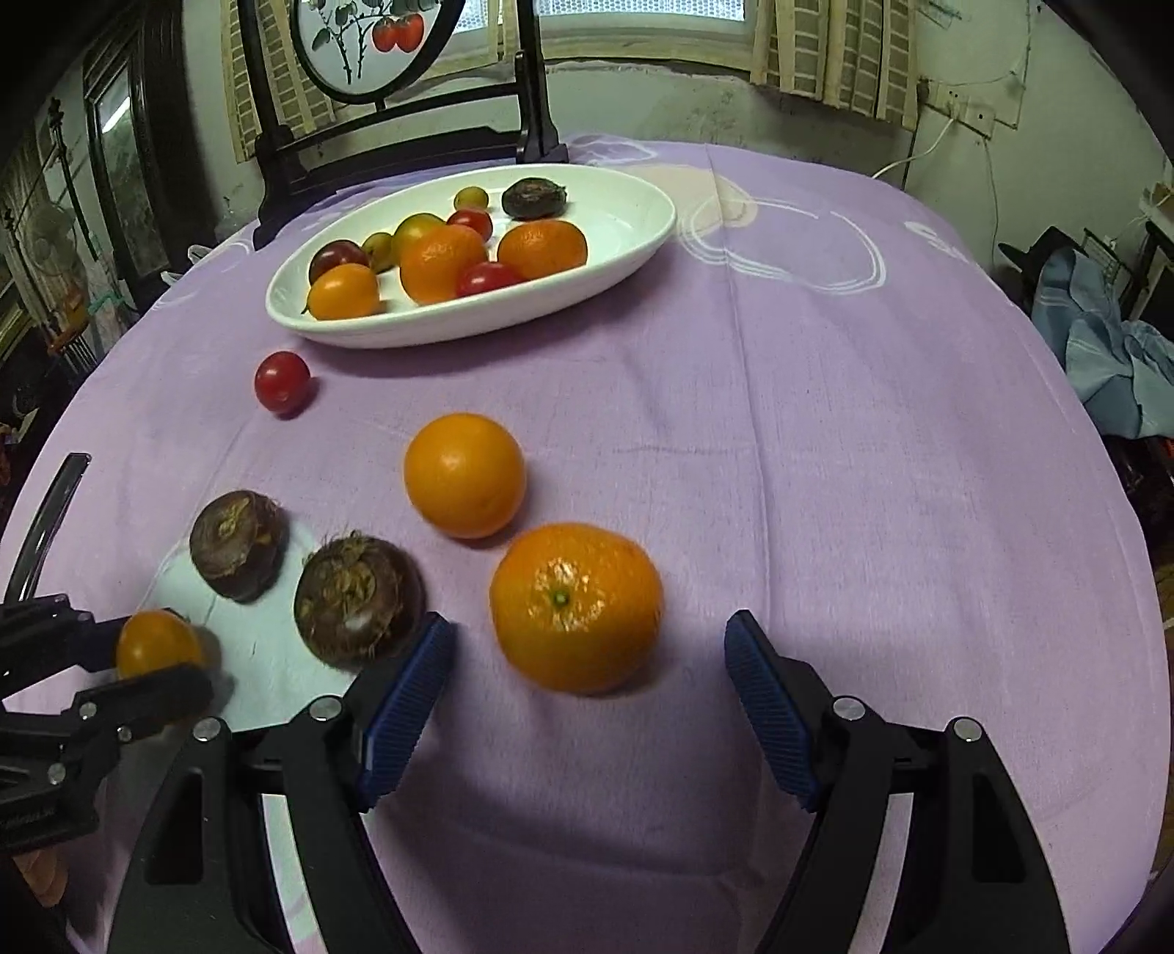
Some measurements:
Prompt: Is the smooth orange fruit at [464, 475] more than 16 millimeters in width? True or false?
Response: True.

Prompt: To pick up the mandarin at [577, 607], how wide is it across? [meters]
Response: 0.042 meters

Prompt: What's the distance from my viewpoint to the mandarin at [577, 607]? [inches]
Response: The depth is 3.8 inches.

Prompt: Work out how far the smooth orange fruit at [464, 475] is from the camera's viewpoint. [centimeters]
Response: Depth: 11.9 centimeters.

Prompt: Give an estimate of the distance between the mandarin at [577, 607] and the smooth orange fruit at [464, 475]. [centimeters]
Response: Best guess: 4.9 centimeters.

